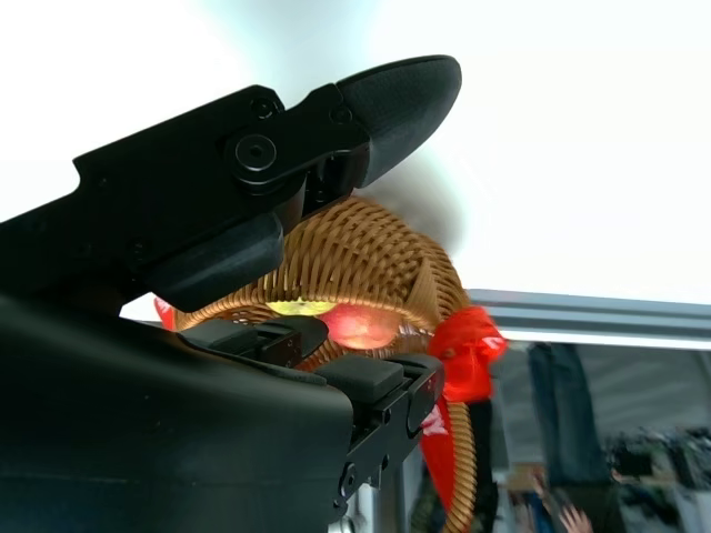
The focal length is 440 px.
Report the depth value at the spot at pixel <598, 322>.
48.8 cm

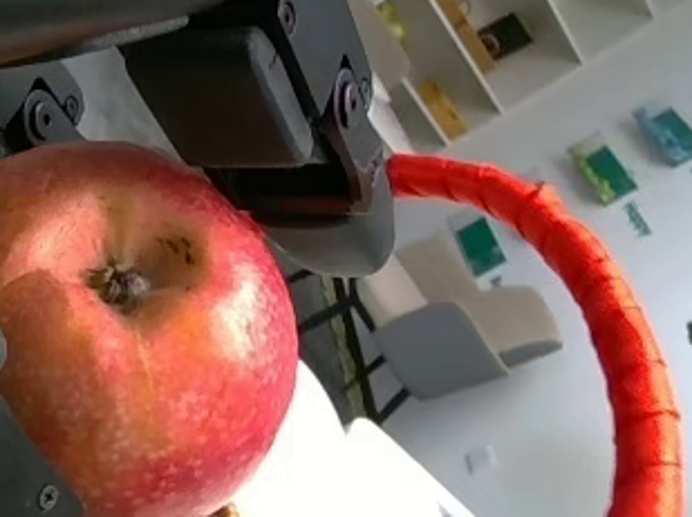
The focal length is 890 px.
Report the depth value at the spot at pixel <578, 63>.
381.5 cm

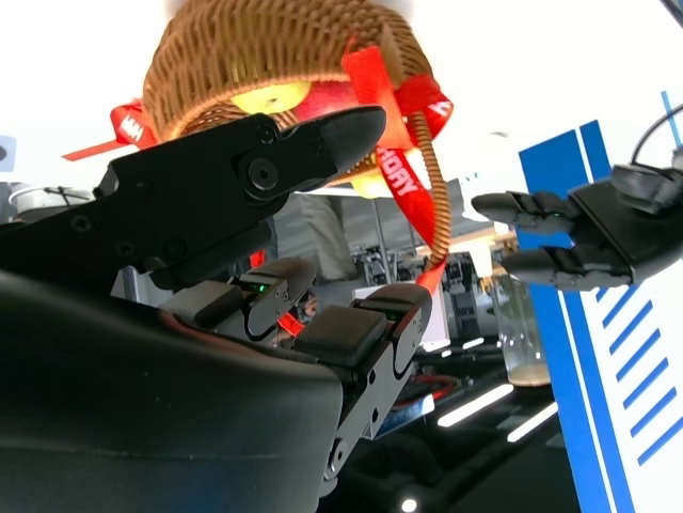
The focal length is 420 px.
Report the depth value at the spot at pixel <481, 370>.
475.0 cm

